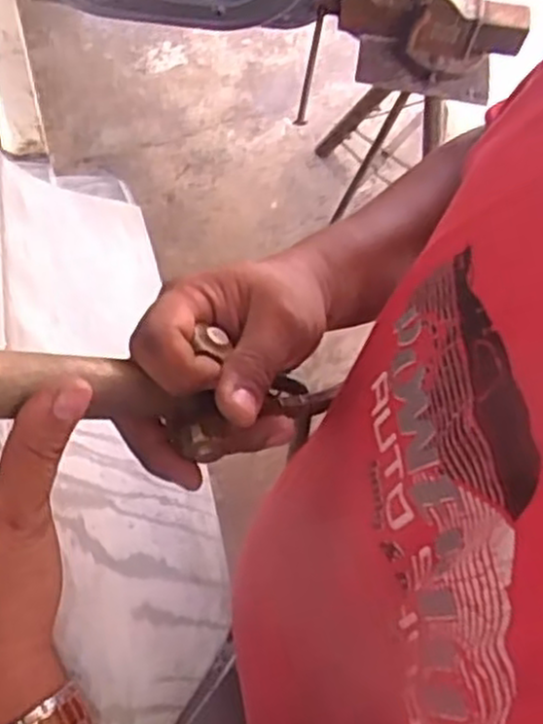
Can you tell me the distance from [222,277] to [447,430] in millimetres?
141

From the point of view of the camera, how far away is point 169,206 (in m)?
1.75

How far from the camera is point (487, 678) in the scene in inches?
9.79

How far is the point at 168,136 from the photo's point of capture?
180.0cm

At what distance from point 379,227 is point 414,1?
103.4 cm

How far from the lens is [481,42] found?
136.5 centimetres

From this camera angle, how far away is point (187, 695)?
65.8 centimetres

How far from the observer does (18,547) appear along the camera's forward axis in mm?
303

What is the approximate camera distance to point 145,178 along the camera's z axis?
5.796 ft

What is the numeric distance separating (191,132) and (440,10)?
0.70 metres

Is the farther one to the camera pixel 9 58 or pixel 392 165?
pixel 392 165

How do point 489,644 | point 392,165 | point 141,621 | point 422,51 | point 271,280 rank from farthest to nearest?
1. point 392,165
2. point 422,51
3. point 141,621
4. point 271,280
5. point 489,644

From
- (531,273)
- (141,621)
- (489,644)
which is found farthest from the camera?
(141,621)

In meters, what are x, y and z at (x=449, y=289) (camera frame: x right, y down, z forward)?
(0.075, -0.031, 0.327)

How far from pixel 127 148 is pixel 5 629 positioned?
162.7cm

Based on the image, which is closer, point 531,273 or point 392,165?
point 531,273

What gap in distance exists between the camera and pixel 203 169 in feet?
5.83

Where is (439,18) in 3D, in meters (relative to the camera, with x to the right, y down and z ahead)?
(0.302, -0.620, 1.338)

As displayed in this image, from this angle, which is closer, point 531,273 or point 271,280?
point 531,273

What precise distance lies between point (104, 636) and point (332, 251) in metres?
0.31

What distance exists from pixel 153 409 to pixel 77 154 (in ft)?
5.31

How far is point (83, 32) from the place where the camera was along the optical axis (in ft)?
6.23

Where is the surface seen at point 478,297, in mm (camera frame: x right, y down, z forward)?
(81, -26, 305)
